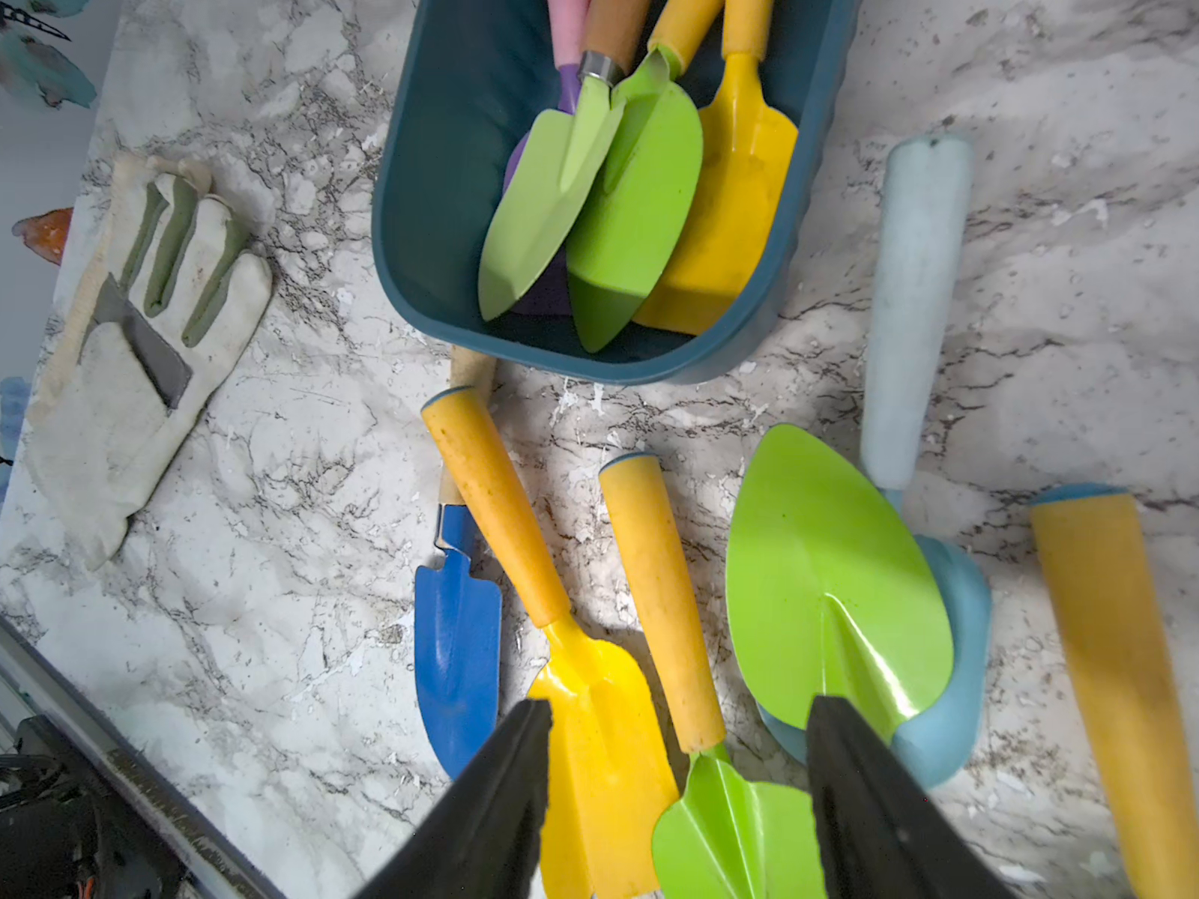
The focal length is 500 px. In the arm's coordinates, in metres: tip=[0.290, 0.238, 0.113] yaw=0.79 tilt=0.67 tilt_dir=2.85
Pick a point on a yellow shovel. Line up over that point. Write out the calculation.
Yellow shovel: at (605, 748)
Going straight down, the gripper lands at: (757, 629)
Error right in the image ~ -0.067 m
Error up in the image ~ -0.053 m
Image right, in the arm's axes = (cos(yaw), sin(yaw)) = (cos(0.79), sin(0.79)) = (0.704, 0.710)
Image up, in the arm's axes = (-sin(yaw), cos(yaw)) = (-0.710, 0.704)
Move = error right * image right + error up * image up = -0.067 * (0.704, 0.710) + (-0.053) * (-0.710, 0.704) = (-0.010, -0.085) m
Target = tip + move = (0.290, 0.238) + (-0.010, -0.085) = (0.280, 0.153) m
Distance to move = sqrt((-0.010)**2 + (-0.085)**2) = 0.086 m
Lined up before the move (within 0.02 m)? 0.086 >= 0.02, so no
